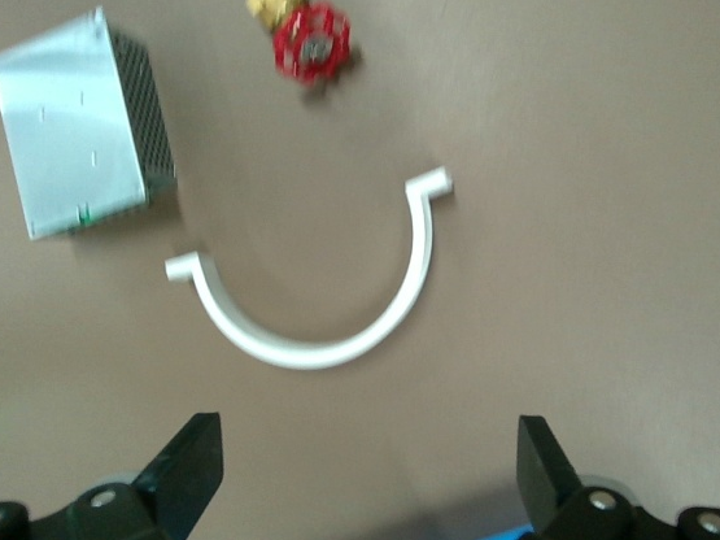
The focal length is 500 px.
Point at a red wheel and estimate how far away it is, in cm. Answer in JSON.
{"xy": [312, 44], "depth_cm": 30.4}
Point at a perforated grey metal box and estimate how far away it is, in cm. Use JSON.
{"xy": [75, 87], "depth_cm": 33.6}
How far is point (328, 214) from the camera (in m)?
0.338
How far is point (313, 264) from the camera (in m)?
0.341
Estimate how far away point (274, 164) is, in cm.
34.7
